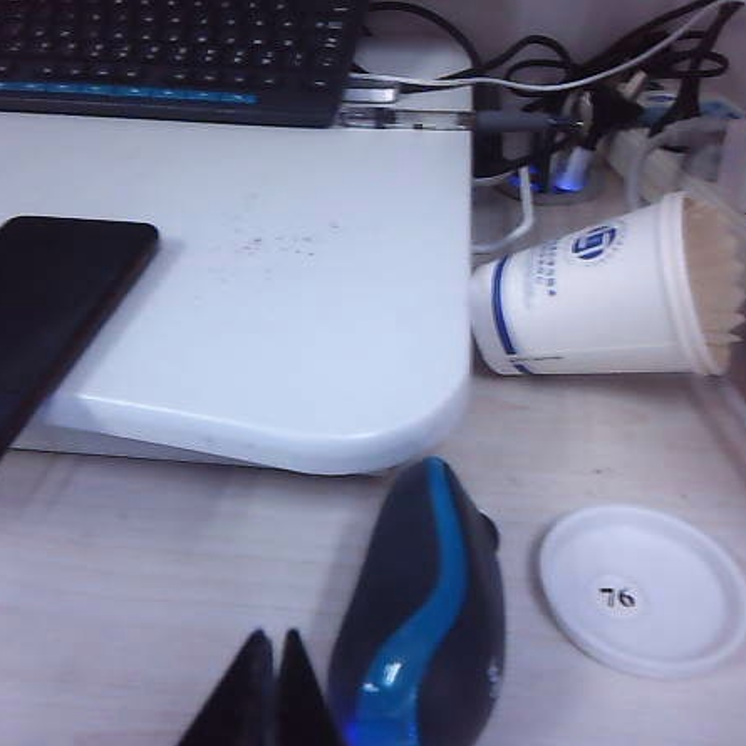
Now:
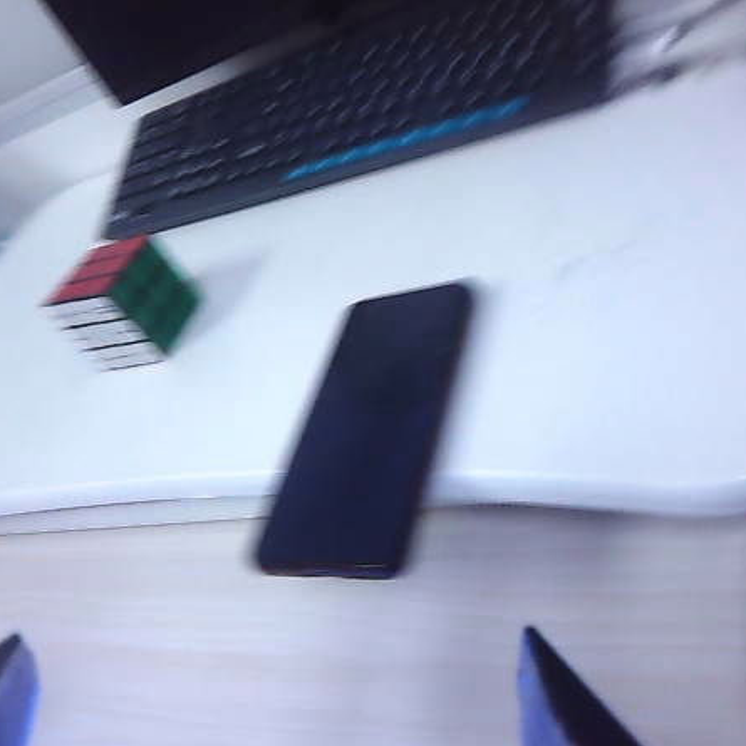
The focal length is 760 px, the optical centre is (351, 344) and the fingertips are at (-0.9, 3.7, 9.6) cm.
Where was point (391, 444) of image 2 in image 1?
[16, 351]
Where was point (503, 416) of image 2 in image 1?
[151, 353]
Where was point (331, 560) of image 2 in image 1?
out of view
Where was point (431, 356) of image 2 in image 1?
[93, 279]
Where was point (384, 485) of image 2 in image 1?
out of view
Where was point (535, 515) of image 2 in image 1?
[154, 472]
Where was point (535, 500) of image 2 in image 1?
[155, 439]
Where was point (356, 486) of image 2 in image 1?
out of view
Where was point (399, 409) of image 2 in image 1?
[37, 321]
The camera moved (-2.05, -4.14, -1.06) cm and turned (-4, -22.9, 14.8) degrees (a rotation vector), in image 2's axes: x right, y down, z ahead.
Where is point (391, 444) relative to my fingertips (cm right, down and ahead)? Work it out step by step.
Same point in image 1: (16, 351)
Lens distortion: small
With the camera's turn undone = (16, 351) rotated by (4, 22.9, -14.8) degrees = (341, 340)
Disparity in y = 340 − 444 = -104 px
Pixels from centre = 340 − 344 = -4 px
Depth = (focal length × move down − pixels from centre × move ahead) / disparity = (760 × (-4.14) − (-4) × (-1.06)) / (-104) = (-3146.4 − 4.24) / (-104) = -3150.64 / (-104) = 30.3 cm
Right of the camera = (x − centre x) × depth / focal length = (391 − 351) × 30.3 / 760 = 1.6 cm
Down from the camera = (y − centre y) × depth / focal length = (444 − 344) × 30.3 / 760 = 4.0 cm
From the fingertips = (right, down, depth) − fingertips = (1.6, 4.0, 30.3) − (-0.9, 3.7, 9.6) = (2.5, 0.3, 20.7) cm
Between the fingers? no
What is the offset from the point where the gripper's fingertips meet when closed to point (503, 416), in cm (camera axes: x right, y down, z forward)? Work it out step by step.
Same point in image 1: (151, 353)
Lens distortion: small
With the camera's turn undone = (151, 353) rotated by (4, 22.9, -14.8) degrees = (459, 311)
Disparity in y = 311 − 416 = -105 px
Pixels from centre = 311 − 344 = -33 px
Depth = (focal length × move down − pixels from centre × move ahead) / disparity = (760 × (-4.14) − (-33) × (-1.06)) / (-105) = (-3146.4 − 34.98) / (-105) = -3181.38 / (-105) = 30.3 cm
Right of the camera = (x − centre x) × depth / focal length = (503 − 351) × 30.3 / 760 = 6.1 cm
Down from the camera = (y − centre y) × depth / focal length = (416 − 344) × 30.3 / 760 = 2.9 cm
From the fingertips = (right, down, depth) − fingertips = (6.1, 2.9, 30.3) − (-0.9, 3.7, 9.6) = (7.0, -0.8, 20.7) cm
Between the fingers? no
